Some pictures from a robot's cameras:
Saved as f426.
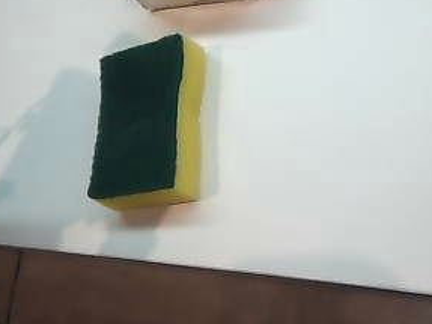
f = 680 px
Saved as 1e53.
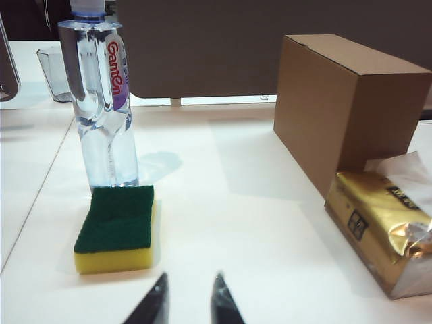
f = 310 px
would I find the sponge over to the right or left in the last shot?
left
